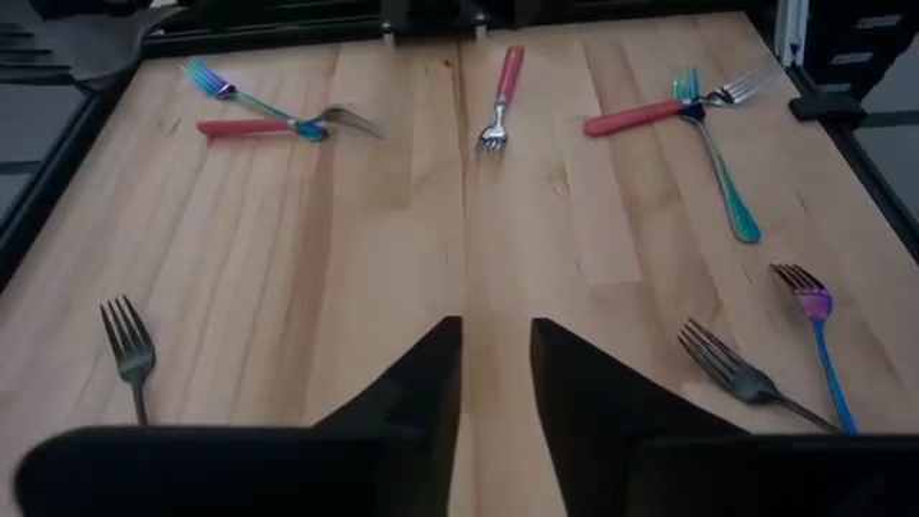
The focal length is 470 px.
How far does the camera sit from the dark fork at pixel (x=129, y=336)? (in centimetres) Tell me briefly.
The dark fork at pixel (x=129, y=336) sits about 35.0 cm away.
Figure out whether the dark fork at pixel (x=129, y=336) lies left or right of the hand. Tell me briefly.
Pretty sure it's left.
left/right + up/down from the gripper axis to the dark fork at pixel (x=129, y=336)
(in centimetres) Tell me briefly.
Move 26.4 cm left and 11.7 cm down.
